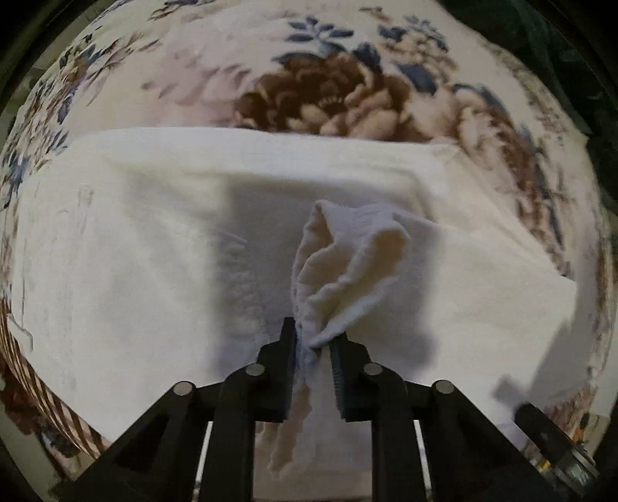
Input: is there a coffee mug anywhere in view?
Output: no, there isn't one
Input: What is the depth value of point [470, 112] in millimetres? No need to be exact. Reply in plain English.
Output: Around 155 mm.
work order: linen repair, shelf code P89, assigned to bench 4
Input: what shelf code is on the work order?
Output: the shelf code is P89.
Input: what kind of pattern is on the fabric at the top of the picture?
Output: it has a floral pattern with brown, pink and blue flowers on a cream background.
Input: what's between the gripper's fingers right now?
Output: it's pinching a bunched-up fold of white cloth.
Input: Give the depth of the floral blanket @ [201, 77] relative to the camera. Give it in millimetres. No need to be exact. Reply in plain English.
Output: 125 mm from the camera.
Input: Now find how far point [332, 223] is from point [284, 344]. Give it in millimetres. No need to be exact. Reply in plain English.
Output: That's roughly 59 mm.
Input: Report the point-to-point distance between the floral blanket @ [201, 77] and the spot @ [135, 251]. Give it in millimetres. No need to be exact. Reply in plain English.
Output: Best guess: 136 mm.
